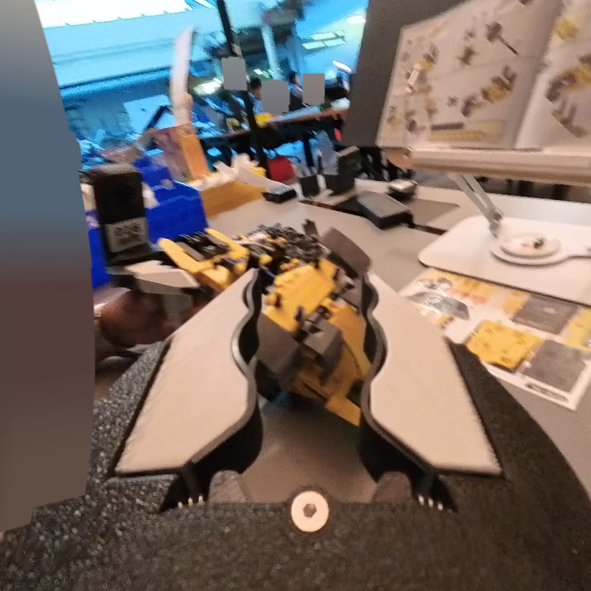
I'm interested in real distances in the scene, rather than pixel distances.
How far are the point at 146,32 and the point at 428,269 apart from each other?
261.27 inches

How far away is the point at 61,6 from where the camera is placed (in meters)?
4.768

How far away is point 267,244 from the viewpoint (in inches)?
23.28

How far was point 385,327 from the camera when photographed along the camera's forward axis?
9.8cm

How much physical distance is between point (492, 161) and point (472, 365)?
10.53 inches

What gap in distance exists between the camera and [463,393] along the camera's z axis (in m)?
0.074

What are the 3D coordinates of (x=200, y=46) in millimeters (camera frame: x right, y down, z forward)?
(-1405, -3766, 5151)

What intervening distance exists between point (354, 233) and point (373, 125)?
0.174m

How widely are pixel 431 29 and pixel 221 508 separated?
1.501 ft

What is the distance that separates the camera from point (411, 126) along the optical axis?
37.1cm

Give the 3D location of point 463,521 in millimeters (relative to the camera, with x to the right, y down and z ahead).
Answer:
(26, 35, 48)

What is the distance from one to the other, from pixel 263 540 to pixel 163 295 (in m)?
0.262

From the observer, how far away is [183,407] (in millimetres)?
75

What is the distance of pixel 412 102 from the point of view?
370mm

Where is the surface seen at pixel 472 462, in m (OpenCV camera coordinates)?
(0.035, 0.032, 0.060)

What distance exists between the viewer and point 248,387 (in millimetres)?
79

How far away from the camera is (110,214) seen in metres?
0.326

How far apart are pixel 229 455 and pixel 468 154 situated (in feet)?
1.079
